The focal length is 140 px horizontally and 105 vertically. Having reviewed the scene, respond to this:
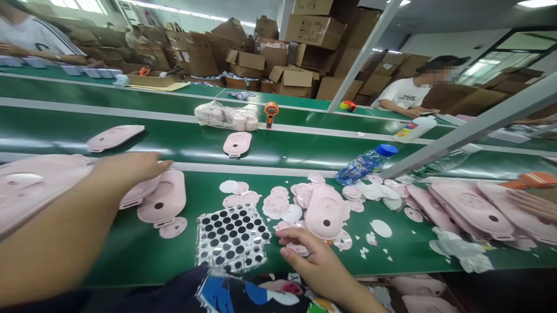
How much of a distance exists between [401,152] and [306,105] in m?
0.85

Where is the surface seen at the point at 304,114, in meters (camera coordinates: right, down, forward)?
(0.379, -0.821, 2.015)

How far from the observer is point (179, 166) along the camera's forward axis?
0.45 meters

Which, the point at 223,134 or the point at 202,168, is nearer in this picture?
the point at 202,168

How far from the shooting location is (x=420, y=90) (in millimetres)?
1265

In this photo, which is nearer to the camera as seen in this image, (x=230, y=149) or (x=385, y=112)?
(x=230, y=149)

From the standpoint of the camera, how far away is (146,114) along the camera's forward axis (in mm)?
583

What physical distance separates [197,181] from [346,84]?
102.4cm

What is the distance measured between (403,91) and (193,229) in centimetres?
196.6

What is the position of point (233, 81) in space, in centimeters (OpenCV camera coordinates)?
(-62.5, -138.9, 189.7)

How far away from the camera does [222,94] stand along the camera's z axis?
3.300ft

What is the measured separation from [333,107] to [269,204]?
0.95 m

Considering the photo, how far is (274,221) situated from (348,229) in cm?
19.3

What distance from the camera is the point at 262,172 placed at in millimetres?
456

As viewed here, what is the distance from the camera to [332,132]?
0.75 meters

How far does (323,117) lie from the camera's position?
1.93 meters

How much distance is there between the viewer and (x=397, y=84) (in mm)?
1229

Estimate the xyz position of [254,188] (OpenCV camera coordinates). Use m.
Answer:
(-0.068, 0.123, 0.401)

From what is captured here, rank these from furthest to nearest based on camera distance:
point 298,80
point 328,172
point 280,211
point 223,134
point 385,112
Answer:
point 298,80 → point 385,112 → point 223,134 → point 328,172 → point 280,211

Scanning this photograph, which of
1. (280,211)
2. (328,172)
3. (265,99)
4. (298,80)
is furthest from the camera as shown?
(298,80)

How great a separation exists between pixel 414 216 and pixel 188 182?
68.9 cm

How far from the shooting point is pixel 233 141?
51.9cm

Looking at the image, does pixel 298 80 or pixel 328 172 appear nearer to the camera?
pixel 328 172
